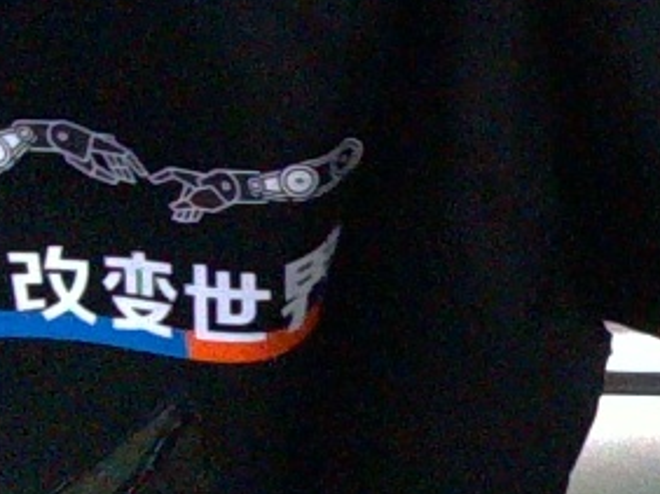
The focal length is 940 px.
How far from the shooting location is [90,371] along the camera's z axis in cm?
37.7

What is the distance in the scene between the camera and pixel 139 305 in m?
0.364

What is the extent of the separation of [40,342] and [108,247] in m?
0.052

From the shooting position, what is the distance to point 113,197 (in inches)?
13.50

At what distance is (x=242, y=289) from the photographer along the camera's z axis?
0.352 meters

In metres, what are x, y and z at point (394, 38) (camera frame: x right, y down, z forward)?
(0.020, -0.064, 0.286)

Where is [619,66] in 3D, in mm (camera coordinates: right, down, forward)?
(88, -56, 275)

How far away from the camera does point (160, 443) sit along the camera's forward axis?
0.317ft

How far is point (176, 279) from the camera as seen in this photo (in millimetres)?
354

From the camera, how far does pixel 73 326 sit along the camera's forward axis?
1.222 ft

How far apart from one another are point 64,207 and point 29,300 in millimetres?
43

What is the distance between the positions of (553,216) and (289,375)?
0.121m

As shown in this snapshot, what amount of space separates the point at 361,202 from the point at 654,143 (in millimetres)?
118

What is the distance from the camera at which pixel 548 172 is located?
12.63 inches

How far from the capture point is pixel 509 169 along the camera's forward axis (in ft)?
1.035

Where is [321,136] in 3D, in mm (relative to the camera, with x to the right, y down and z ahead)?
(-2, -36, 306)
